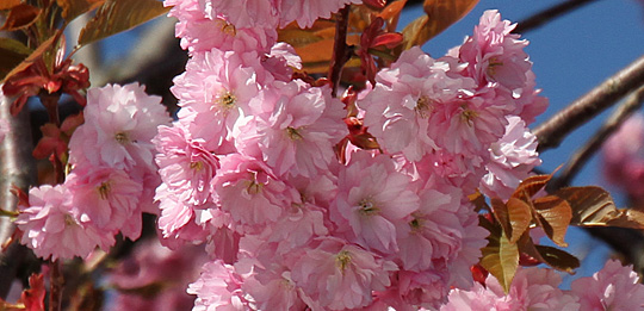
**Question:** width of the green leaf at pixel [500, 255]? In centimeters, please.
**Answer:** 1.9 centimetres

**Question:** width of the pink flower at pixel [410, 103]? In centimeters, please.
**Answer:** 4.7 centimetres

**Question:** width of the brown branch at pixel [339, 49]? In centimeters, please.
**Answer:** 0.7 centimetres

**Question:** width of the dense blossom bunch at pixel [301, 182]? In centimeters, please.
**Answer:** 17.5 centimetres

